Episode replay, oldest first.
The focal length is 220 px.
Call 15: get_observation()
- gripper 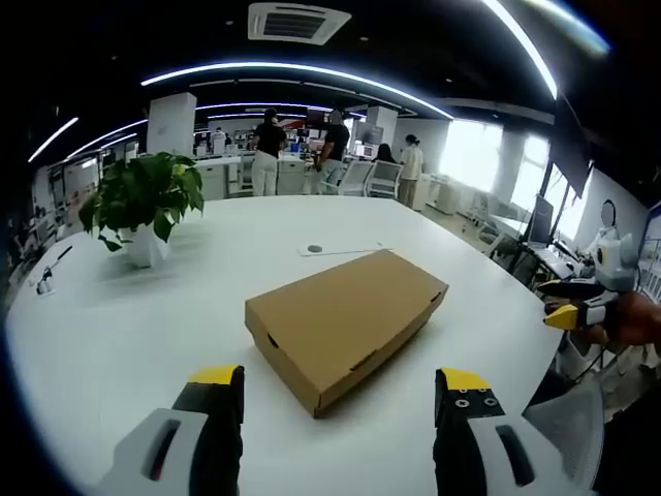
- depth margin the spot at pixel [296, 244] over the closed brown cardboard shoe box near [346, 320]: 34.8 cm.
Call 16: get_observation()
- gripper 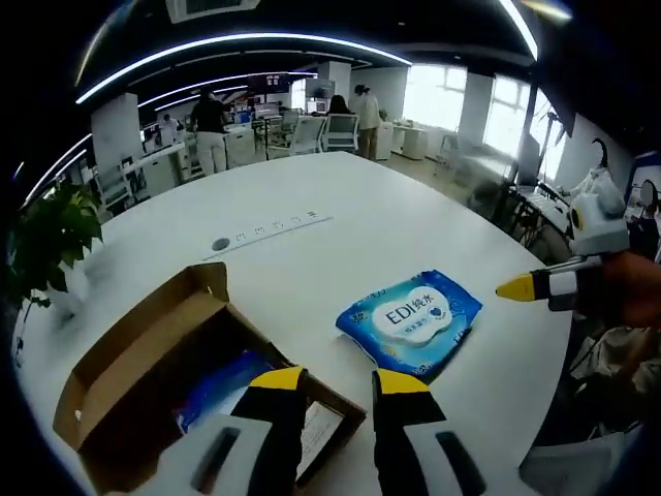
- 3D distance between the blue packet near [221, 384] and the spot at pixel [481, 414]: 29.0 cm.
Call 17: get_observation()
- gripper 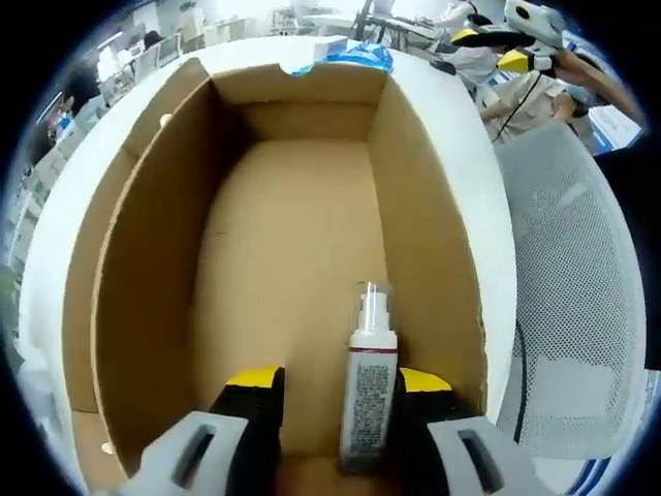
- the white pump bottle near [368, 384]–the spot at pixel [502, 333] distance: 15.4 cm.
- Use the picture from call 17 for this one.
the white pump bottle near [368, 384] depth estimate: 9.3 cm.
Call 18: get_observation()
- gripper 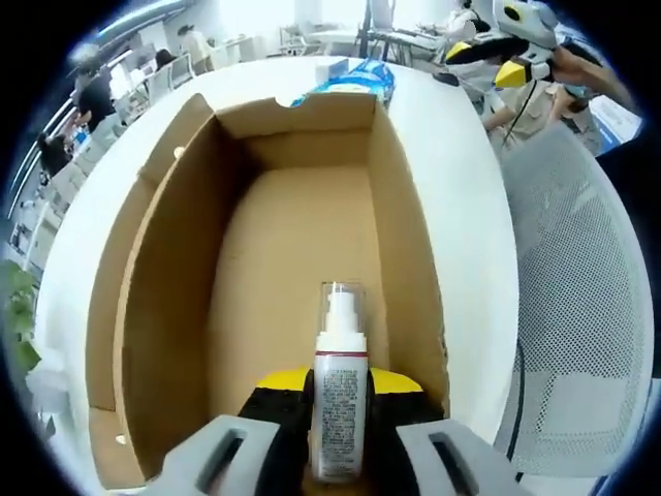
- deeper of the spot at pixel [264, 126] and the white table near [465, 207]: The white table near [465, 207].
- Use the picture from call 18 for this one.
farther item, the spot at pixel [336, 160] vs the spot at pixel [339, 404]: The spot at pixel [336, 160].
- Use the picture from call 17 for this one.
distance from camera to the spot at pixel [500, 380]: 14.3 cm.
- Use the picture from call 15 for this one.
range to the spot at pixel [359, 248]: 63.4 cm.
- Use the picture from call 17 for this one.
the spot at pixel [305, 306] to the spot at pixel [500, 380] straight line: 19.0 cm.
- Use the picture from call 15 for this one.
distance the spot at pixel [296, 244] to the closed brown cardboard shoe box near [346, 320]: 39.4 cm.
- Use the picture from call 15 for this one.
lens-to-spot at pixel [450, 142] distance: 385.4 cm.
